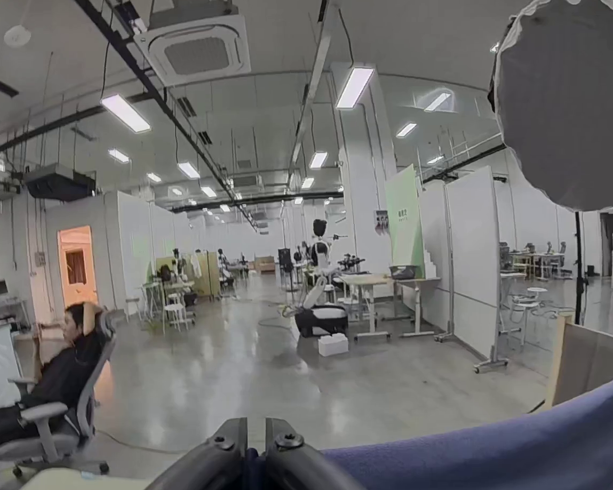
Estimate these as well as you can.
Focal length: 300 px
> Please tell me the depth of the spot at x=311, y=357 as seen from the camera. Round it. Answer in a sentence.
It's roughly 3.1 m from the lens.
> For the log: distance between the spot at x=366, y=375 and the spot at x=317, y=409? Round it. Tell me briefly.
approx 0.7 m
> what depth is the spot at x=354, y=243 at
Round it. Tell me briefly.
Approximately 5.6 m.
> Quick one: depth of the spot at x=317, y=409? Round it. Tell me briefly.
2.0 m, roughly.
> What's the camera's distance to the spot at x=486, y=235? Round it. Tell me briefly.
Roughly 2.4 m from the viewpoint.
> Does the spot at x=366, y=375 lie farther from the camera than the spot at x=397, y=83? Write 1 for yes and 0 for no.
0
